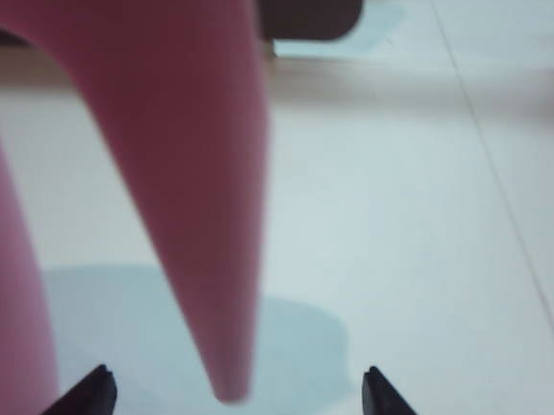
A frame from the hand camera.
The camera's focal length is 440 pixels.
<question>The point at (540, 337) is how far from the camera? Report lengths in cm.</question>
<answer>21.8 cm.</answer>
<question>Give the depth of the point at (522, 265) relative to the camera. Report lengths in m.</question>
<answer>0.254 m.</answer>
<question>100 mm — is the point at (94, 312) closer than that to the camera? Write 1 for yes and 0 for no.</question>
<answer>0</answer>
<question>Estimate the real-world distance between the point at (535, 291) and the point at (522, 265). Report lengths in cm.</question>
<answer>1.9 cm.</answer>
